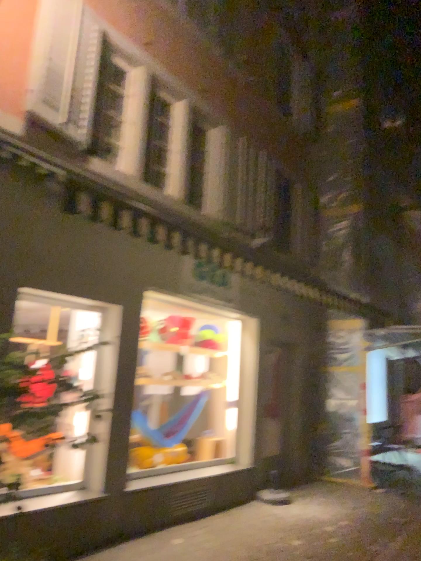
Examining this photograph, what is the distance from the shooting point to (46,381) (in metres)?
2.63

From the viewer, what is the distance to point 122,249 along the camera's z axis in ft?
15.1

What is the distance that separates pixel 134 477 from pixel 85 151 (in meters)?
3.11

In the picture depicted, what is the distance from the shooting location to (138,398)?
4.64 m

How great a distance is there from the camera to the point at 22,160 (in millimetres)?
3959

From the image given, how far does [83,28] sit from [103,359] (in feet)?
9.81

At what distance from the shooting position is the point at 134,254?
4.68 m

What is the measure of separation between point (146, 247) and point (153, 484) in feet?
7.58

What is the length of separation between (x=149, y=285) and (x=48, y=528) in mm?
2291

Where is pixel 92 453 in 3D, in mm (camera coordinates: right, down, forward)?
(-1053, 1606, 4223)

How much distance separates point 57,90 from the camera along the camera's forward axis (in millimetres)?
4145

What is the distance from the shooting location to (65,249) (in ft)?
14.0

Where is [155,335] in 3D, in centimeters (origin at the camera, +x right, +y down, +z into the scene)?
(-55, 63, 484)

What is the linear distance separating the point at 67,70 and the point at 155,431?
3517 mm

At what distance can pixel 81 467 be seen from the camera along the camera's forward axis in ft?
13.9

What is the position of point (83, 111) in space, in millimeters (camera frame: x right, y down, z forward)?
(-1126, -1451, 4203)

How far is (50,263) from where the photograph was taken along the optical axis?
4172mm
